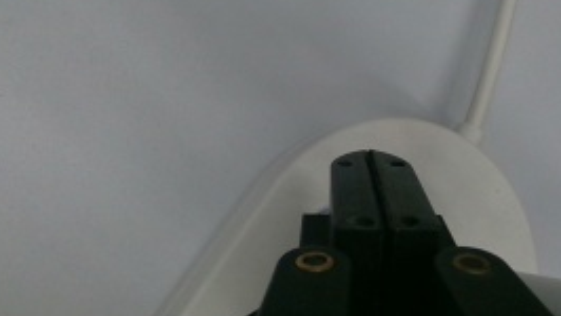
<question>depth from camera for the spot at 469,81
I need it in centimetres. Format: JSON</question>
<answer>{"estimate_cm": 17.6}</answer>
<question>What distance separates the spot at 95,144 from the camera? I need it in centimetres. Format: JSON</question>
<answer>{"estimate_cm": 13.7}</answer>
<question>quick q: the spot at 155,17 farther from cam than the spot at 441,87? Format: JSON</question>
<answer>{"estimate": false}</answer>
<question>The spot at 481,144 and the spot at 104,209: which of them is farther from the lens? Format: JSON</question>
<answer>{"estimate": "spot at 481,144"}</answer>
